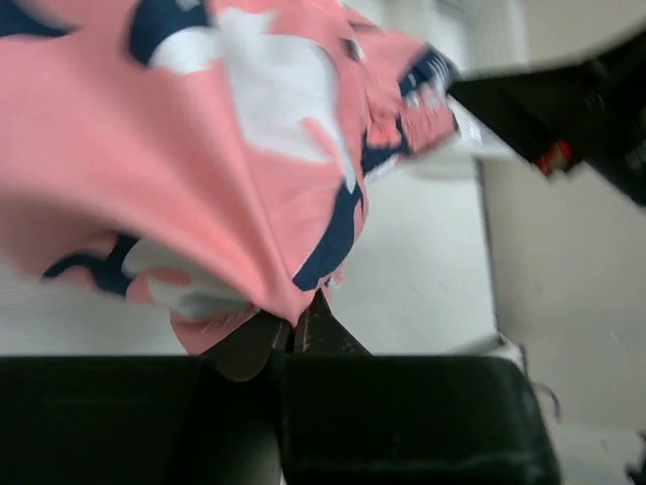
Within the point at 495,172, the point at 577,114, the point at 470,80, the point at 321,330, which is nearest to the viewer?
the point at 321,330

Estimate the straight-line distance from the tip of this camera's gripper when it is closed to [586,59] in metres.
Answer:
0.23

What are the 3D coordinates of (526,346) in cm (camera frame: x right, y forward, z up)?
(44.0, 81.6, -20.2)

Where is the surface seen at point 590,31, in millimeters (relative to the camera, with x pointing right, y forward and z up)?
(465, 655, 368)

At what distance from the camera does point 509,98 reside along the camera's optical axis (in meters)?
0.26

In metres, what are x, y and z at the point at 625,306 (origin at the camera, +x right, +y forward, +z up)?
(0.527, 0.662, -0.097)

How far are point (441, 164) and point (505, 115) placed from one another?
0.54 m

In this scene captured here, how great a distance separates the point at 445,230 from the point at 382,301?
21.9 cm

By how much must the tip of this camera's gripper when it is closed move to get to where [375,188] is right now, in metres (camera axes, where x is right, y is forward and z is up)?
(0.109, 0.532, 0.122)

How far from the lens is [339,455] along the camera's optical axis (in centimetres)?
2.9

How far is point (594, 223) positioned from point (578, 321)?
18.5cm

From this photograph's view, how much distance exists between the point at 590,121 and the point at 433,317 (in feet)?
1.81

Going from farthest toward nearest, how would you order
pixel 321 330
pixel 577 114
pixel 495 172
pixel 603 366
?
1. pixel 495 172
2. pixel 603 366
3. pixel 577 114
4. pixel 321 330

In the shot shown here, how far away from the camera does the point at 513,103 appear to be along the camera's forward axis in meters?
0.26

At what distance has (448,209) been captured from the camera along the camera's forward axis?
789 mm

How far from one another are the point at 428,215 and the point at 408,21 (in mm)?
369

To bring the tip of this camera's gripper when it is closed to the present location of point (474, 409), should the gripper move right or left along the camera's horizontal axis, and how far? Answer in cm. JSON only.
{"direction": "right", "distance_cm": 1.8}

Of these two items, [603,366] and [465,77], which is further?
[603,366]

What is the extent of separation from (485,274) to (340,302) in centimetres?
39.1

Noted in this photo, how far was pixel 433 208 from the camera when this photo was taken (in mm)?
763

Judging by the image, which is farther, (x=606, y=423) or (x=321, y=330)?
(x=606, y=423)

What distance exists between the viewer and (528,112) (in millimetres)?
255

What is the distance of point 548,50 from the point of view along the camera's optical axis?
711mm

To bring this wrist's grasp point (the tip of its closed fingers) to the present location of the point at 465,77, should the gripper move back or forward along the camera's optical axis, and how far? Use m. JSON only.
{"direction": "forward", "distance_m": 0.125}

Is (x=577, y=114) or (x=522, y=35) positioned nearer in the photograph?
(x=577, y=114)

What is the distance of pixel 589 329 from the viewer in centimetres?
71.1

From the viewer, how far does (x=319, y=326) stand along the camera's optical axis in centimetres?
9.8
